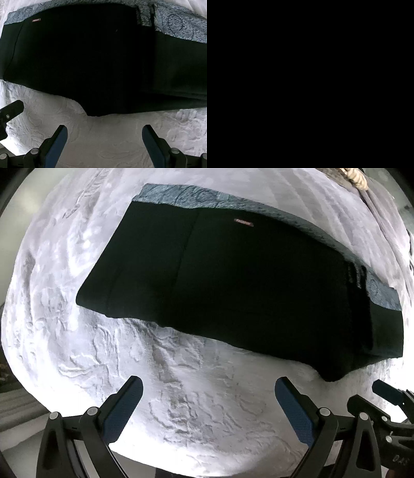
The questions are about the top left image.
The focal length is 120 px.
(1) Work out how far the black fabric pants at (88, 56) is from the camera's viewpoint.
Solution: It's about 17.0 centimetres away.
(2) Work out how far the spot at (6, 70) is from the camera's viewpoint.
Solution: It's about 20.0 centimetres away.
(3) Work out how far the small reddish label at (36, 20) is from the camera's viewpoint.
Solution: It's about 19.0 centimetres away.
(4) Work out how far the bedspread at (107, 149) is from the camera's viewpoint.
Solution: It's about 15.3 centimetres away.
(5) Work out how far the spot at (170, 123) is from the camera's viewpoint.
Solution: It's about 15.1 centimetres away.
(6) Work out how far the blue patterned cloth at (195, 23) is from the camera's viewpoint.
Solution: It's about 13.4 centimetres away.
